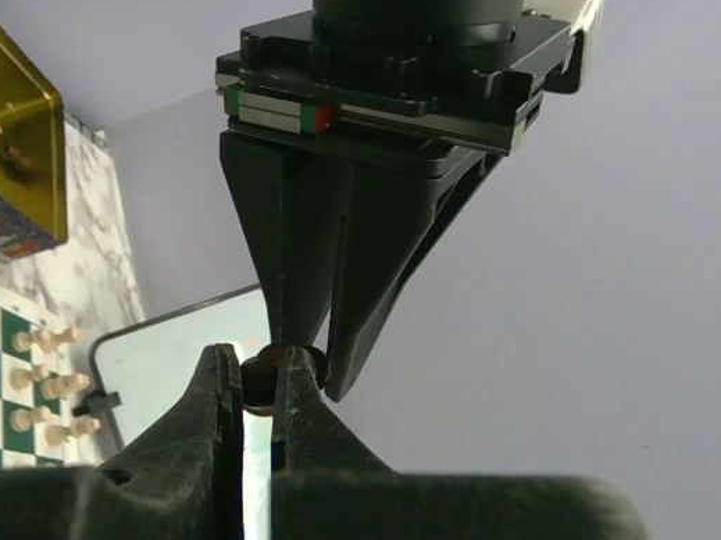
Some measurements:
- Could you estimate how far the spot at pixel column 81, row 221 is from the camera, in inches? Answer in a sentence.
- The distance from the camera to the spot at pixel column 81, row 221 is 24.5 in.
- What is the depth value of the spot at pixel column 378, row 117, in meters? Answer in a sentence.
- The spot at pixel column 378, row 117 has a depth from the camera of 0.143 m.
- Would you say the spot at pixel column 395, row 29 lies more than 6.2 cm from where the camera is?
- Yep.
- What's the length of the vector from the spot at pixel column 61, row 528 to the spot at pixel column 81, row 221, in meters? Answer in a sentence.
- The actual distance between the spot at pixel column 61, row 528 and the spot at pixel column 81, row 221 is close to 0.660 m.
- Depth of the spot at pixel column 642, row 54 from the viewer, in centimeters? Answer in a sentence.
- From the lens, the spot at pixel column 642, row 54 is about 73.1 cm away.
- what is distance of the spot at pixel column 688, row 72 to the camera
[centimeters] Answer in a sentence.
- The spot at pixel column 688, row 72 has a depth from the camera of 72.1 cm.
